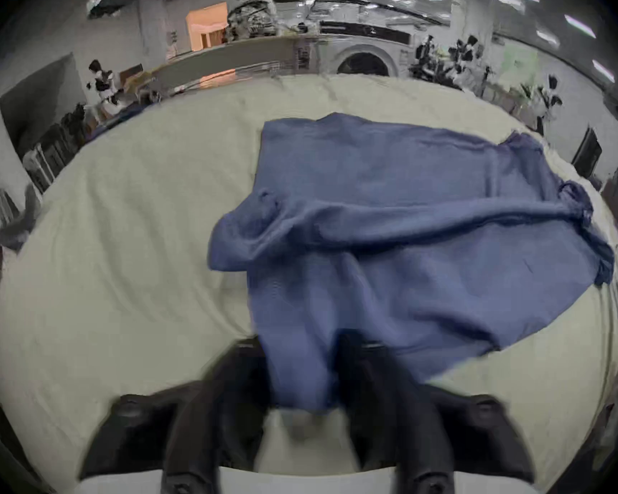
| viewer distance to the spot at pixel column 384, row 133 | 222 mm. |
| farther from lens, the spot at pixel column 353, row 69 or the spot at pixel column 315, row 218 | The spot at pixel column 353, row 69. |
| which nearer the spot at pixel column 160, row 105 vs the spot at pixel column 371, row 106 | The spot at pixel column 371, row 106. |
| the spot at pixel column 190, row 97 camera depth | 445 mm. |
